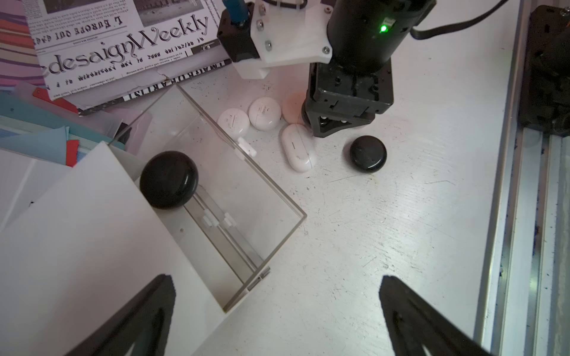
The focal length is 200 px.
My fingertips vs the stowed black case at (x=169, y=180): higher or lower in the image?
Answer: Lower
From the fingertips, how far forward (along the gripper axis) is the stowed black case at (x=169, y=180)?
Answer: About 8.7 cm
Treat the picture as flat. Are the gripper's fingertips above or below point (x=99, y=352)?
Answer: Above
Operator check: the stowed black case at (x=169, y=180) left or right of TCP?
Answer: Left
